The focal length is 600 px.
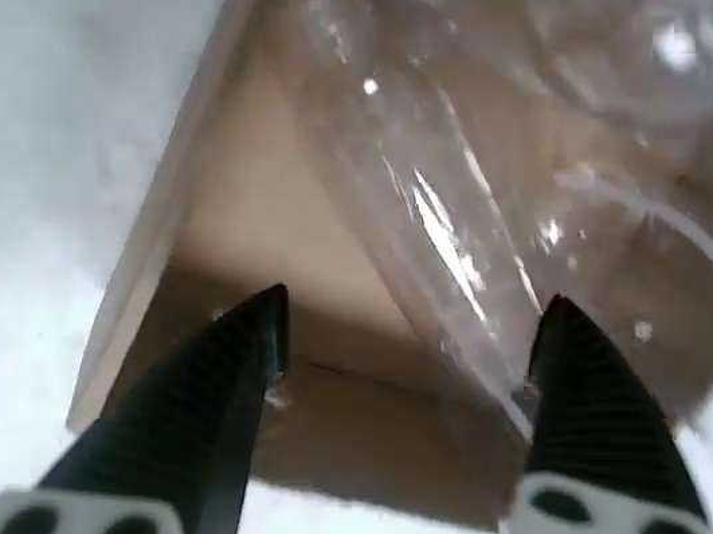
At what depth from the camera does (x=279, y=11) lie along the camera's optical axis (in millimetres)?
149

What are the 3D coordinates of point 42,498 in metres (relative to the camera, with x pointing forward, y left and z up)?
(0.077, 0.040, -0.029)

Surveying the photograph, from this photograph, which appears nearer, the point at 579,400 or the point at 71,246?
the point at 579,400

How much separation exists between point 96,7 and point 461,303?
0.436ft

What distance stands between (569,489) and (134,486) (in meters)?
0.06

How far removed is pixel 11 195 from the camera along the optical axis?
0.16m

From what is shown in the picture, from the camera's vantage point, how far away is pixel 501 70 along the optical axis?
0.554ft

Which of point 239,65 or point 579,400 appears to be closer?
point 579,400

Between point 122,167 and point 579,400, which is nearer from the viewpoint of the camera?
point 579,400

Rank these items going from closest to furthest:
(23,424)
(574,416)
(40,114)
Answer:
(574,416)
(40,114)
(23,424)

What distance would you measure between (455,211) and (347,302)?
44mm

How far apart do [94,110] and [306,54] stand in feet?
0.18

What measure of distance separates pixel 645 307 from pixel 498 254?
5.9cm

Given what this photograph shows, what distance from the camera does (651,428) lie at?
0.09 meters

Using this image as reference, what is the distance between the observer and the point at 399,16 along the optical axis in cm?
15.7

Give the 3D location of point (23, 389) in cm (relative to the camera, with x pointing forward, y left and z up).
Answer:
(18.1, 10.0, -3.7)

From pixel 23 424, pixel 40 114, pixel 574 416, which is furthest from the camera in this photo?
pixel 23 424

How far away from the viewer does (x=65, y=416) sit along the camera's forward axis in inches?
7.39

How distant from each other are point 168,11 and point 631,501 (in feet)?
0.45

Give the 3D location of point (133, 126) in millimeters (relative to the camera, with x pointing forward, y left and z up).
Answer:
(154, 57, 36)

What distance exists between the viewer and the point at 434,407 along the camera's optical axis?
0.693 feet

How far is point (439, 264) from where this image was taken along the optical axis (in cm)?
18.9

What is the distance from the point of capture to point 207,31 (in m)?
0.15
